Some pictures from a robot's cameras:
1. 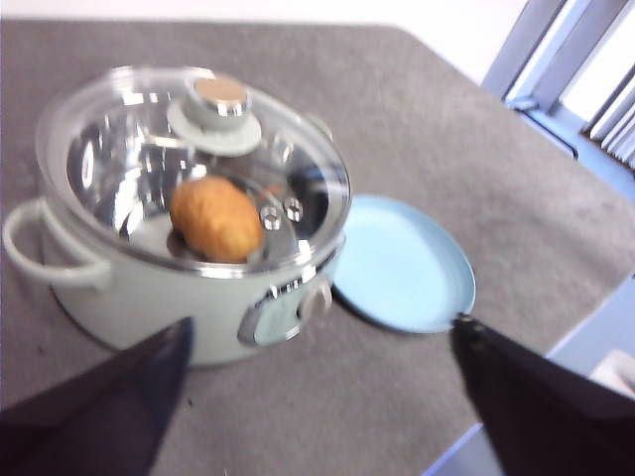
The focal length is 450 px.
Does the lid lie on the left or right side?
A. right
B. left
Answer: B
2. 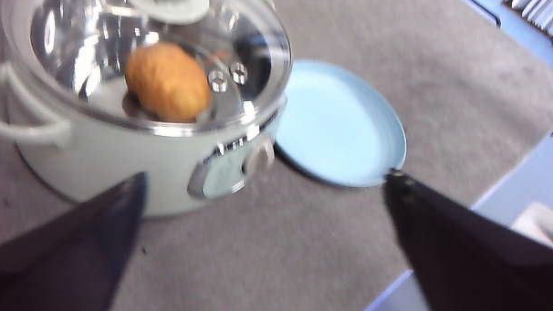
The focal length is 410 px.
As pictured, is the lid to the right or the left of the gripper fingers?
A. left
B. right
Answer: A
